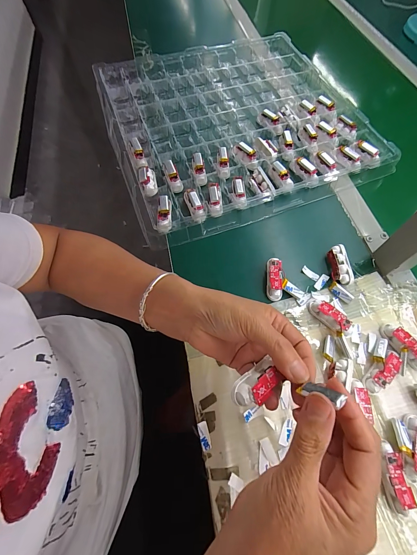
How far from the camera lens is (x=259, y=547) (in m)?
0.168

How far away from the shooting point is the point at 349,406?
182 mm

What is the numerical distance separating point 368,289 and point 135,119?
52.1 cm

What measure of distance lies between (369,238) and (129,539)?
655 mm

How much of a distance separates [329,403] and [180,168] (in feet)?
1.395

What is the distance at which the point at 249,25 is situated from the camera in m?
0.719

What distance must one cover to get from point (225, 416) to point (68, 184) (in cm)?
164.3

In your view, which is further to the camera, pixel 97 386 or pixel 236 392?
pixel 97 386

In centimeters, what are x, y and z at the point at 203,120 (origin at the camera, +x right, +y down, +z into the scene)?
(-0.9, -31.8, 50.0)

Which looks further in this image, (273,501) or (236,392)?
(236,392)

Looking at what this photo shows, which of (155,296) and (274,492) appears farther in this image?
(155,296)

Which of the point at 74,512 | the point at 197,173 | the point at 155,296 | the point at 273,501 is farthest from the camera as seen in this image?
the point at 197,173

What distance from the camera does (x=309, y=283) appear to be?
1.227 feet

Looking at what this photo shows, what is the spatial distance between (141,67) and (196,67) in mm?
128

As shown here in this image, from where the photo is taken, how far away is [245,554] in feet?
0.567

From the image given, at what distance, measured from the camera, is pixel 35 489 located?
0.236 m

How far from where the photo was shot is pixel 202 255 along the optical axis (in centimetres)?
40.3

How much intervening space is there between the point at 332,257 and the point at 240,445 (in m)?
0.264

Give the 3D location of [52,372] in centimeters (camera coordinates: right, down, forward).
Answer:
(-15.2, 9.1, 28.3)

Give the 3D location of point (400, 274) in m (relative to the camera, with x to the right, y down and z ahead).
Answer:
(0.286, -0.006, 0.371)

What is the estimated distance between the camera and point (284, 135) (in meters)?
0.462

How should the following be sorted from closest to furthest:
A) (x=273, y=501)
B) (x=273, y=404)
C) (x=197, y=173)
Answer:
(x=273, y=501)
(x=273, y=404)
(x=197, y=173)

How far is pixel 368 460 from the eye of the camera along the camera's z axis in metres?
0.172
